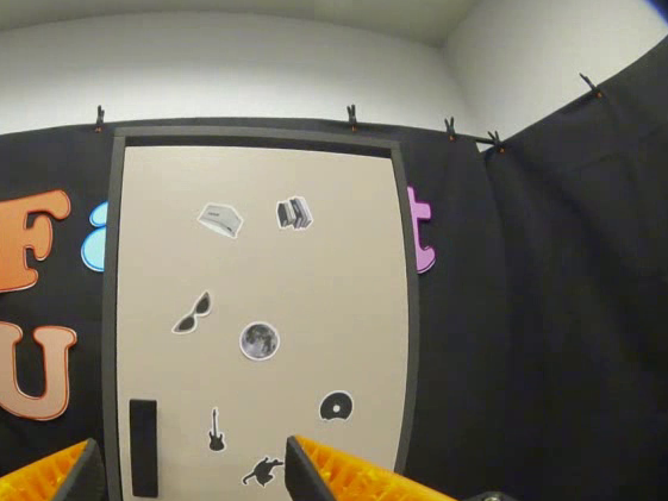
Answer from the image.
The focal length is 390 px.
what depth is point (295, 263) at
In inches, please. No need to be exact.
Point (295, 263) sits about 16 in away.
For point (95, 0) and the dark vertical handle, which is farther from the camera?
Point (95, 0) is the more distant one.
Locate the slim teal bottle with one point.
I can't tell, because I don't see any slim teal bottle.
